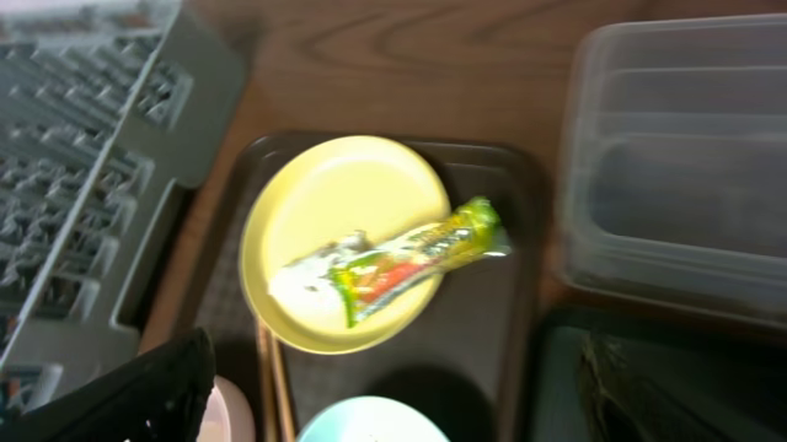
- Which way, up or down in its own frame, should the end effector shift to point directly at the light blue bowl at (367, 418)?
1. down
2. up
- 1
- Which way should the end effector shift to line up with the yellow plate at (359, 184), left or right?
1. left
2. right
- 1
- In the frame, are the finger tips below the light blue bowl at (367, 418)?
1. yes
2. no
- 2
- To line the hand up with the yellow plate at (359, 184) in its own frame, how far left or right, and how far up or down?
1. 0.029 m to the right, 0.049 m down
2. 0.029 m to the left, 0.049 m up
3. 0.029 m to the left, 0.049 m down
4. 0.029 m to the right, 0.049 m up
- 3
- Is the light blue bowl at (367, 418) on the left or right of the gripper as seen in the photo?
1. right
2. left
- 2
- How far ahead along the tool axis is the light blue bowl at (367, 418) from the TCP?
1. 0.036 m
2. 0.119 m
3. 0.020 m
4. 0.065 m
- 2
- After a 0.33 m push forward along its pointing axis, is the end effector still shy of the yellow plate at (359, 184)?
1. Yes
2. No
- 2
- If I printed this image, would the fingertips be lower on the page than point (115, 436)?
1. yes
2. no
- 2
